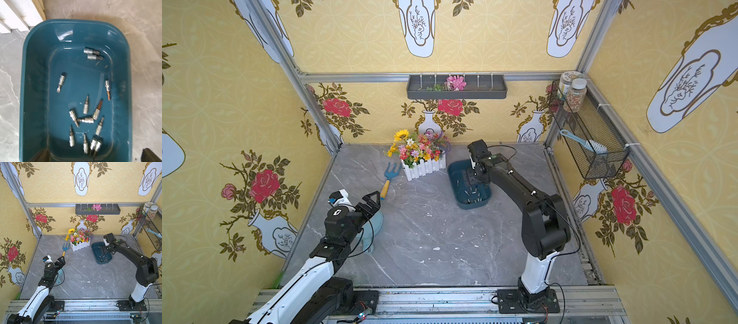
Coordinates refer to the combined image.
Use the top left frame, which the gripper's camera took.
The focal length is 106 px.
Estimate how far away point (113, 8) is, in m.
0.243
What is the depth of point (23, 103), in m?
0.161
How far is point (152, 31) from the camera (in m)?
0.247
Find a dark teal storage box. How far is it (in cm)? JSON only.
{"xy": [34, 83], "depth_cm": 18.8}
